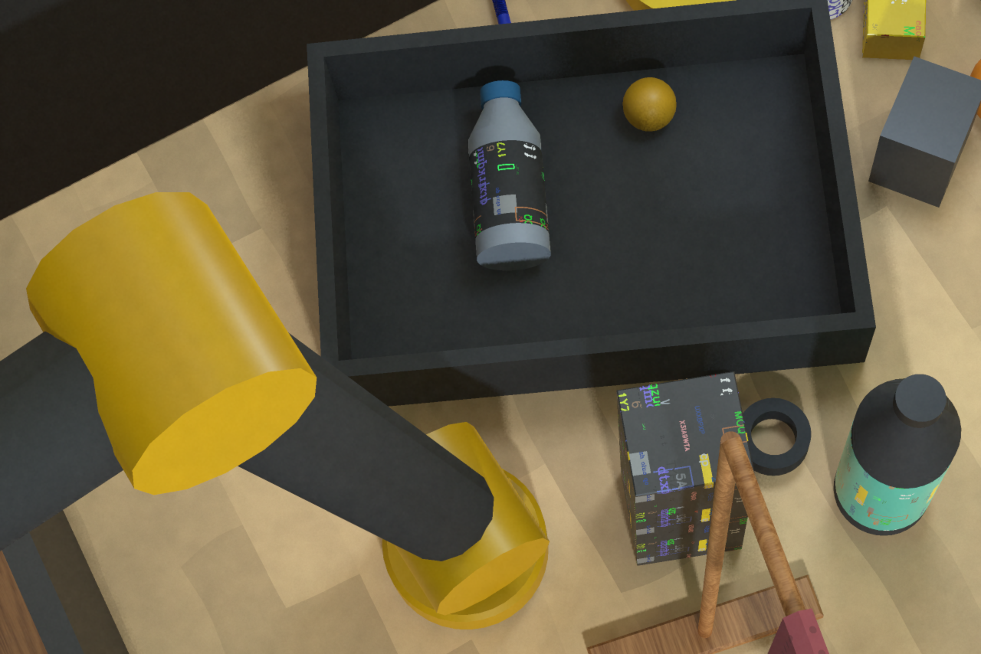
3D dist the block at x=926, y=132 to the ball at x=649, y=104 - 0.20 metres
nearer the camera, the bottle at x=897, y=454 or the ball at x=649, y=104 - the bottle
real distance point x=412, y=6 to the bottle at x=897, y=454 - 0.96 metres
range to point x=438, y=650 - 1.36 metres
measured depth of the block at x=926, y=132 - 1.37 metres
